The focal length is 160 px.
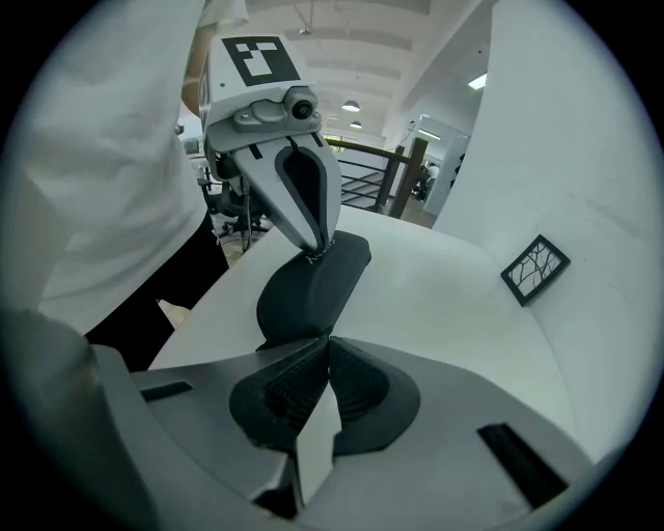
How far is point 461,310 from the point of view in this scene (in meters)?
0.20

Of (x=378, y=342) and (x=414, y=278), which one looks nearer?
(x=378, y=342)

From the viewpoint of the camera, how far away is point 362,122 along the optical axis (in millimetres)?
4098

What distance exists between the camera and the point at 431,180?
400.2 centimetres

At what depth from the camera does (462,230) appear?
1.820ft

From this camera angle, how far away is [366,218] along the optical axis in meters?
0.41

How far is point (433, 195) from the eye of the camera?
4.05 meters

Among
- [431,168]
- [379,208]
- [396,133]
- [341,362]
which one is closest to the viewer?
[341,362]

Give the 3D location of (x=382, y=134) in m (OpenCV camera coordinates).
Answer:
(1.666, -4.198, 4.162)

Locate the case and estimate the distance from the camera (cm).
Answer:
(310, 290), 13.0 cm

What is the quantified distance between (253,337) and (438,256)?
376 mm

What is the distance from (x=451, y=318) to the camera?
7.25 inches

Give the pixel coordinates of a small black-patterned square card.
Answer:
[534, 271]

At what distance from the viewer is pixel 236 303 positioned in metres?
0.16

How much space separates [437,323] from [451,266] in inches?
7.27

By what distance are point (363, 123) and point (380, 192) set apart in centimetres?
418.1

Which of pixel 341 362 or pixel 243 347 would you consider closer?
pixel 341 362

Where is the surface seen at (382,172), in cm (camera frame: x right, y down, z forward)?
(67.4, -118.8, 185.9)

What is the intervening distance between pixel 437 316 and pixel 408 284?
65 mm
